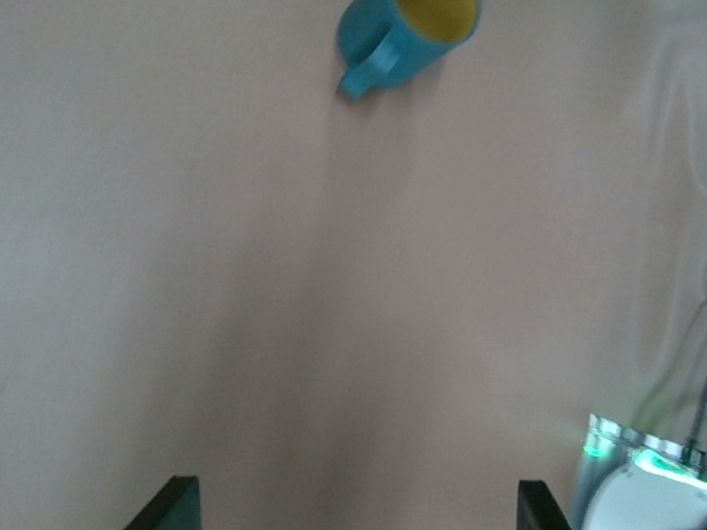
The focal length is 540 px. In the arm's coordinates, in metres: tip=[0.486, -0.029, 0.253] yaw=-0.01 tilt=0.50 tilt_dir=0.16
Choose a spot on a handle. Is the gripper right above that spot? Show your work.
Handle: pixel (364, 74)
Going straight down, the gripper lands at: (215, 371)
Gap right in the image: about 0.105 m
Gap up in the image: about 0.217 m
Image right, in the arm's axes = (cos(yaw), sin(yaw)) = (cos(-0.01), sin(-0.01)) = (1.000, -0.010)
Image up, in the arm's axes = (-sin(yaw), cos(yaw)) = (0.010, 1.000)
Move = gap right * image right + gap up * image up = 0.105 * (1.000, -0.010) + 0.217 * (0.010, 1.000) = (0.107, 0.216) m
Target = tip + move = (0.486, -0.029) + (0.107, 0.216) = (0.593, 0.187) m
Distance to move = sqrt(0.107^2 + 0.216^2) = 0.241 m
Lined up (within 0.02 m)? 0.241 >= 0.02, so no
